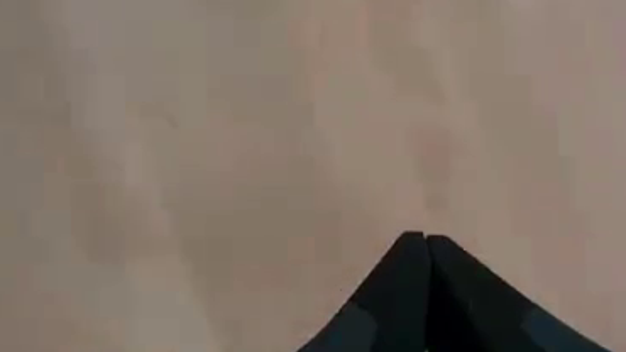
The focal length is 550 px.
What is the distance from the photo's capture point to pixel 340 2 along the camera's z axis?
0.304 m

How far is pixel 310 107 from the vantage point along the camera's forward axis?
0.299 metres

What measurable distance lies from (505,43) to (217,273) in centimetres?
20.7

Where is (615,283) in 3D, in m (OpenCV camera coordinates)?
(0.178, 0.064, 0.307)

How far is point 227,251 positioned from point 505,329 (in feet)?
0.773

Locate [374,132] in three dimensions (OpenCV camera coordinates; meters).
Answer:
(0.035, -0.024, 0.301)

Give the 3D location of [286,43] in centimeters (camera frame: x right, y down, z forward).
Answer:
(-1.3, -7.2, 30.0)

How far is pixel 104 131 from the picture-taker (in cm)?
28.9

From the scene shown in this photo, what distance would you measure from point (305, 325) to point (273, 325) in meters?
0.017

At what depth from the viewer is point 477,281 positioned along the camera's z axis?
0.266 ft

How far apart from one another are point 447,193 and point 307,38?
116 mm

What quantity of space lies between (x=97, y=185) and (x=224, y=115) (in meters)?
0.071

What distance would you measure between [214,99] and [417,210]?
124 millimetres

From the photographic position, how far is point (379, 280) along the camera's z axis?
83 mm

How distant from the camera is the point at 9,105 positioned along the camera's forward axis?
0.286 m

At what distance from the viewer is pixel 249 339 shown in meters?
0.289

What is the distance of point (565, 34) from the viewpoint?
315mm

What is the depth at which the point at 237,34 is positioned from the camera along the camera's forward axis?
11.72 inches
